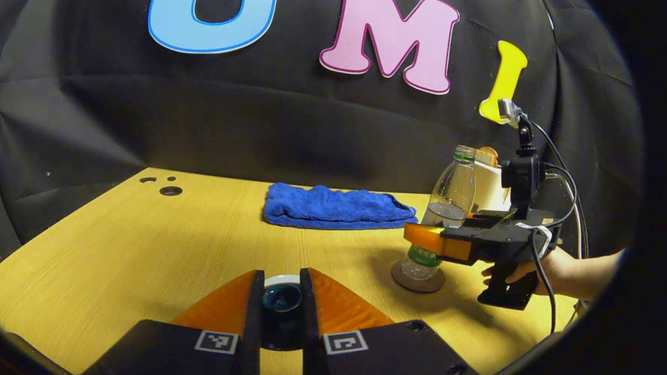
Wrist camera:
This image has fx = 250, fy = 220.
* **range to the coaster seen at (423,287) (centimeters):** 31.2
* **point (247,120) vs the teacup lid seen at (283,299) farther:** point (247,120)
* **camera range to point (253,217) (centimeters):** 44.4
* **point (251,66) depth estimate (centimeters):** 41.6
